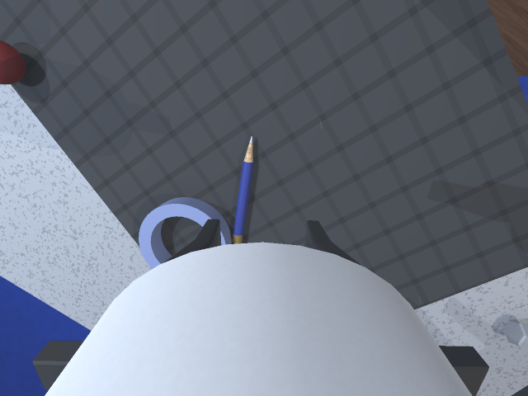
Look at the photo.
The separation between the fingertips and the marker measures 18 cm.
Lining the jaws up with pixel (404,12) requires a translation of 12 cm to the right and 12 cm up.
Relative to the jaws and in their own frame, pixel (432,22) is 15 cm to the right, 12 cm up and 17 cm forward.
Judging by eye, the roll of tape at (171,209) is 29 cm from the camera.
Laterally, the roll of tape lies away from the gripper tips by 10 cm to the left.
